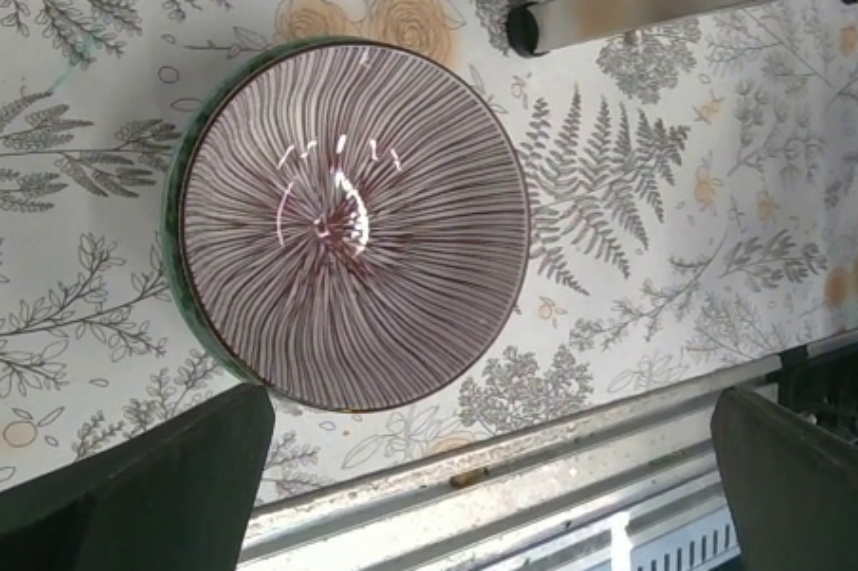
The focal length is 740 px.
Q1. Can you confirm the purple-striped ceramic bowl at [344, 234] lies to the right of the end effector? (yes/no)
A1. no

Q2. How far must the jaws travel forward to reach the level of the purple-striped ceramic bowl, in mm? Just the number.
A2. 113

